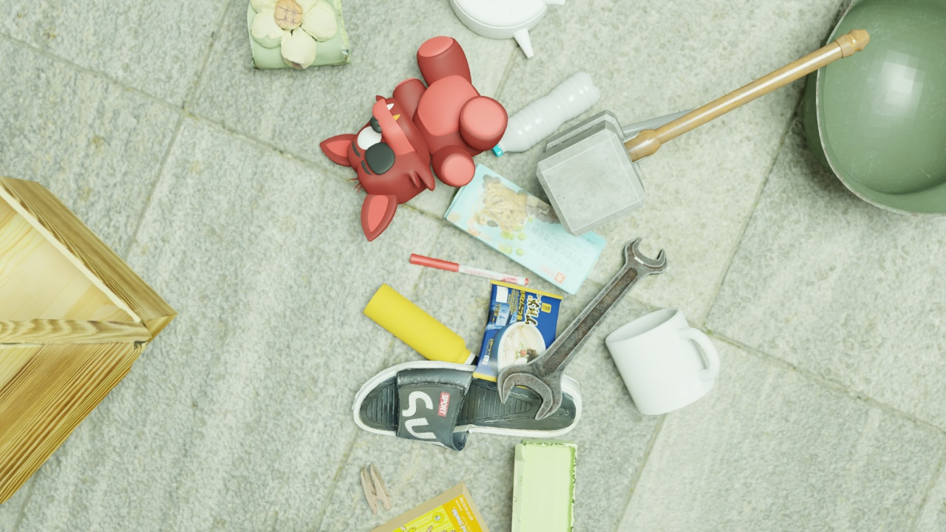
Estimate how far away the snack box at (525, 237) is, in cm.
78.0
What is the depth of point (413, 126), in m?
0.69
